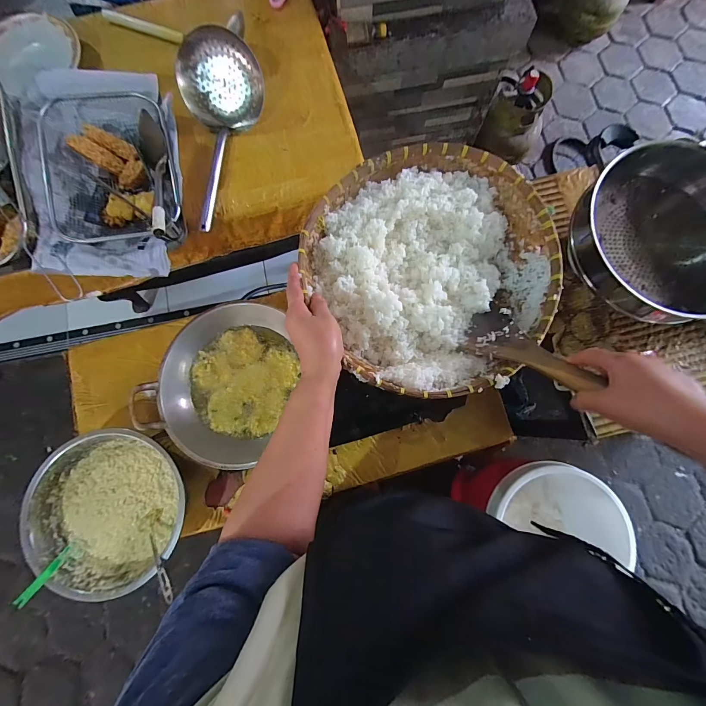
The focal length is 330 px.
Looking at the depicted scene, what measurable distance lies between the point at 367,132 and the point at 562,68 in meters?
1.208

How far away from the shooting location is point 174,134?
2.043 feet

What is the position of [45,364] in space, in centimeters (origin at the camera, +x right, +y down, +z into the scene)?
(-121.6, 4.5, 130.6)

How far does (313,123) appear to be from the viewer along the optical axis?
27.51 inches

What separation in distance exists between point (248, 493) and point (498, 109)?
1415mm

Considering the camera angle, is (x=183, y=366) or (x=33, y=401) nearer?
(x=183, y=366)

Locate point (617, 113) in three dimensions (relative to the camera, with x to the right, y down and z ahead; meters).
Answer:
(1.188, -1.074, 1.481)

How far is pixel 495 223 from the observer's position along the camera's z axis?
1.593 feet

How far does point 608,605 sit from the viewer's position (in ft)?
0.604

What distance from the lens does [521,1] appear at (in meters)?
0.772

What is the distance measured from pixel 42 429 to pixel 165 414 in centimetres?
101.8

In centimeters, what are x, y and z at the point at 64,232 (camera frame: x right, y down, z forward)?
(-52.2, -21.7, 59.7)

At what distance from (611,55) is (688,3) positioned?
0.471 m

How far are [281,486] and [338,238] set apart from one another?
1.084 ft

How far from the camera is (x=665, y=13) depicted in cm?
156.6

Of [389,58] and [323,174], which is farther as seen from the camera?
[389,58]

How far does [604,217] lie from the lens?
0.656m

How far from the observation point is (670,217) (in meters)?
0.644

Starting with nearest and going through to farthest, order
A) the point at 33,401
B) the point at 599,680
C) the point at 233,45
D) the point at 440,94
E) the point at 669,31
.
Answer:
the point at 599,680 < the point at 233,45 < the point at 440,94 < the point at 33,401 < the point at 669,31

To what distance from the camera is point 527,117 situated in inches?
45.34

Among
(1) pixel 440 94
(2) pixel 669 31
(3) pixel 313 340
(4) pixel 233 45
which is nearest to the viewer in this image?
(3) pixel 313 340

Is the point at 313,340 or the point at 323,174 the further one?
the point at 323,174

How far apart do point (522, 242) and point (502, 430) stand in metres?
0.604
